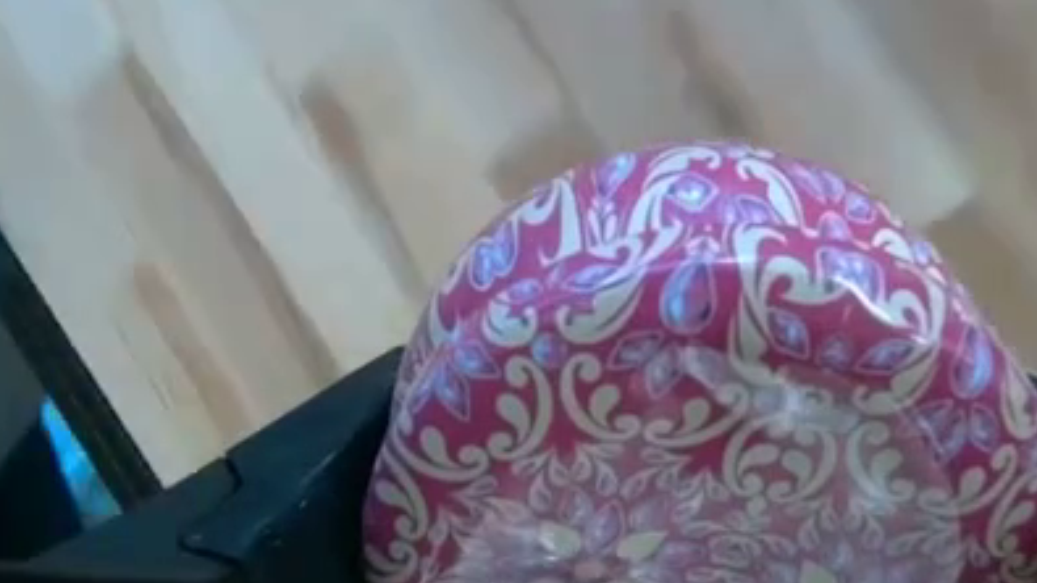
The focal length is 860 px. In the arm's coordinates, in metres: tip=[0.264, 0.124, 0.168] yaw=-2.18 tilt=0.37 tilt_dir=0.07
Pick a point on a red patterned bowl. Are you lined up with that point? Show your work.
Red patterned bowl: at (715, 495)
Where the gripper would land: (696, 378)
Gap right in the image: about 0.008 m
Gap up in the image: about -0.001 m
Image right, in the arm's axes = (cos(yaw), sin(yaw)) = (cos(-2.18), sin(-2.18)) = (-0.572, -0.820)
Image up, in the arm's axes = (-sin(yaw), cos(yaw)) = (0.820, -0.572)
Move = gap right * image right + gap up * image up = 0.008 * (-0.572, -0.820) + (-0.001) * (0.820, -0.572) = (-0.005, -0.006) m
Goal = tip + move = (0.264, 0.124) + (-0.005, -0.006) = (0.259, 0.118) m
Distance to move = sqrt((-0.005)^2 + (-0.006)^2) = 0.008 m
Lined up (within 0.02 m)? 0.008 < 0.02, so yes
